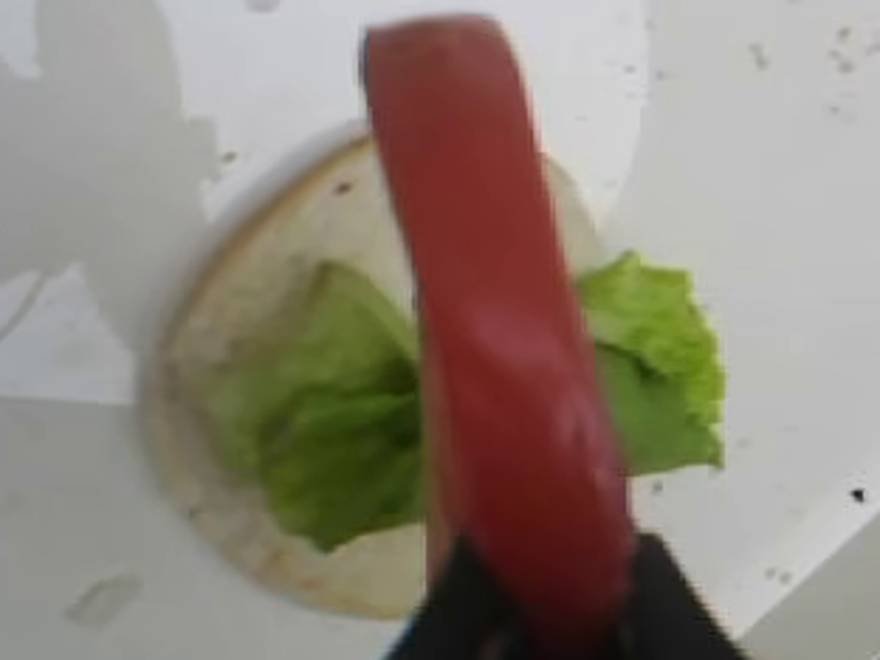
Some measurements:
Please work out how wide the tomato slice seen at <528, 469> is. 1.1 centimeters or so.
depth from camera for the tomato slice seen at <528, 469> Its depth is about 9.8 centimeters.
